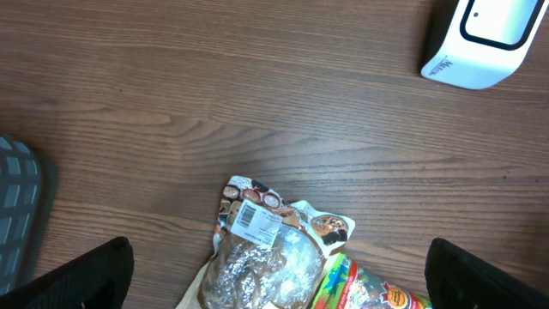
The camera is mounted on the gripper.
Estimate the straight-line distance from the gripper tips to the white barcode scanner. Answer: 33.4 centimeters
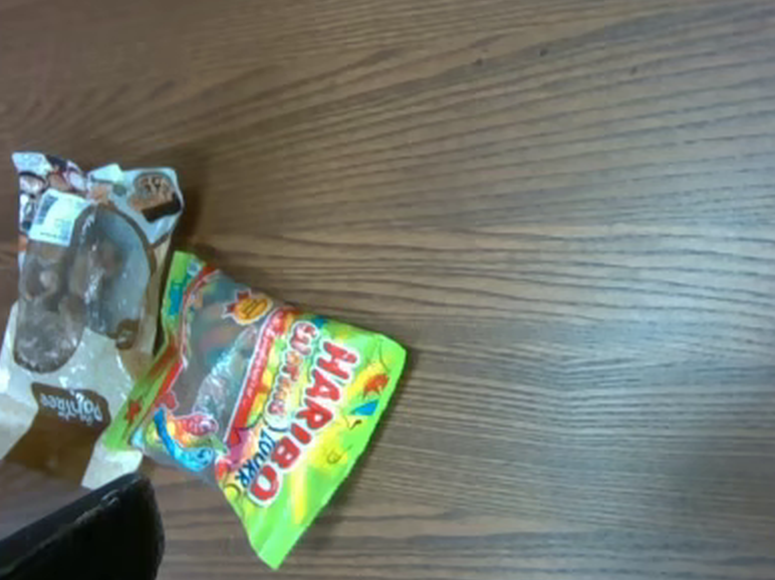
Estimate the straight-line distance from the gripper tips to the snack pouch located at <260, 398>. Answer: 33.0 centimeters
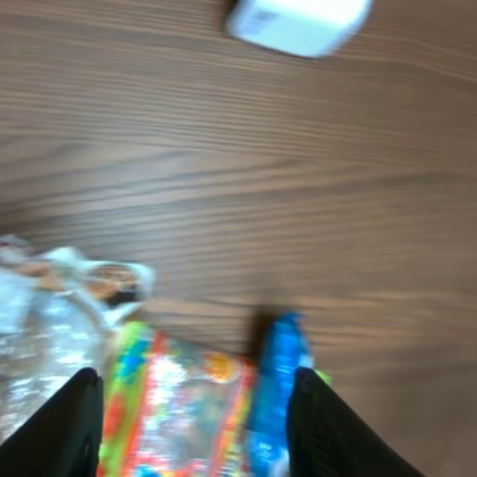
Estimate the straight-line distance from the gripper tips to the white barcode scanner. Answer: 32.4 centimeters
